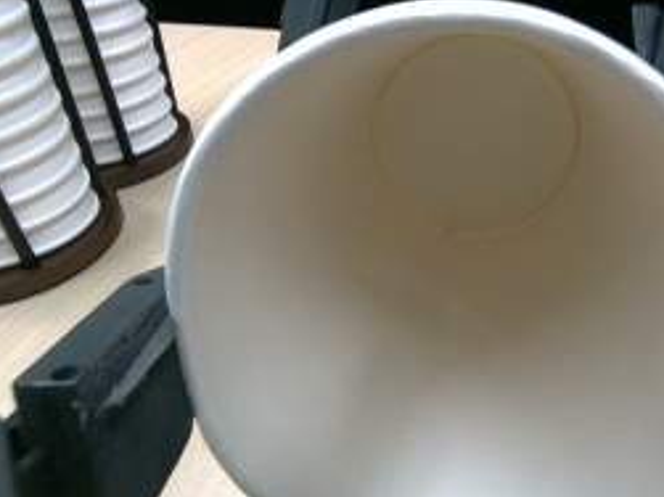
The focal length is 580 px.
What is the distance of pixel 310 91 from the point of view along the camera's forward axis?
74 millimetres

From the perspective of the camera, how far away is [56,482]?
66mm

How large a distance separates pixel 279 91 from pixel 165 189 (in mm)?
291

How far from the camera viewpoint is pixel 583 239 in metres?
0.103

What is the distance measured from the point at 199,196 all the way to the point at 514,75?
0.081 meters

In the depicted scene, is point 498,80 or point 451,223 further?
point 451,223

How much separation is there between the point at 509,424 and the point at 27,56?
0.252 m

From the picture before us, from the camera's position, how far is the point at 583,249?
10.2cm

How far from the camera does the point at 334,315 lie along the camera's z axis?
101 mm

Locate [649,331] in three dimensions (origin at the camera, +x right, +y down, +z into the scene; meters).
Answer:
(0.045, 0.012, 0.078)

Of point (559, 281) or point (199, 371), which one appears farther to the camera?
point (559, 281)

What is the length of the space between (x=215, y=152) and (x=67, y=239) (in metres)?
0.249

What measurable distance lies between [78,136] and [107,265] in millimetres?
67

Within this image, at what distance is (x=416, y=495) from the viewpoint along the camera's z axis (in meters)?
0.087

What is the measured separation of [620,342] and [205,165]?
0.065 m

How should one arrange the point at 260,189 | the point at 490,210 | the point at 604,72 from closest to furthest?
the point at 604,72
the point at 260,189
the point at 490,210

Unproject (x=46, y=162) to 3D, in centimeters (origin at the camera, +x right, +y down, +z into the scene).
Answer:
(-12.9, -3.9, 27.2)

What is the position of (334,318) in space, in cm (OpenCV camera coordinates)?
(0.1, 1.2, 10.1)

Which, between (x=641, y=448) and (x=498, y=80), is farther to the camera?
(x=498, y=80)

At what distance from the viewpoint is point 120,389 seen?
0.222 feet

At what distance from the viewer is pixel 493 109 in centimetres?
12.6

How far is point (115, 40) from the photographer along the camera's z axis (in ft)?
1.040

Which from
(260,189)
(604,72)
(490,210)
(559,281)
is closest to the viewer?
(604,72)
